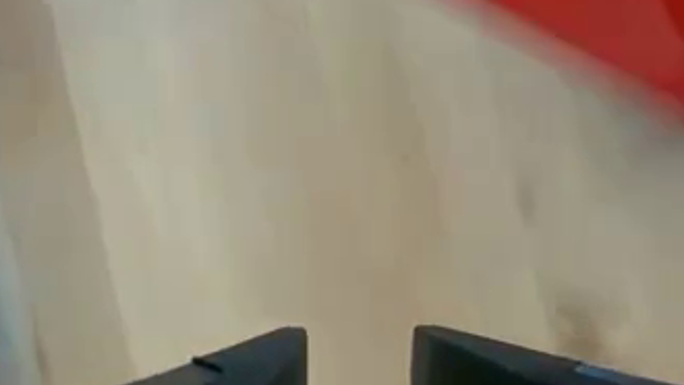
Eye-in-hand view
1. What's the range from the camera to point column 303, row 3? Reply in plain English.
From the lens, point column 303, row 3 is about 39.7 cm away.
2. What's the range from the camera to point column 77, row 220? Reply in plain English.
From the lens, point column 77, row 220 is about 36.9 cm away.
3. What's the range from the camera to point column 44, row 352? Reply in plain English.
From the lens, point column 44, row 352 is about 35.8 cm away.
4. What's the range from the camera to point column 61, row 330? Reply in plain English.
From the lens, point column 61, row 330 is about 36.0 cm away.
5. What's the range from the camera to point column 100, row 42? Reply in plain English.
From the lens, point column 100, row 42 is about 38.3 cm away.
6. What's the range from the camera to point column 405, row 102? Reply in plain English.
From the lens, point column 405, row 102 is about 39.6 cm away.
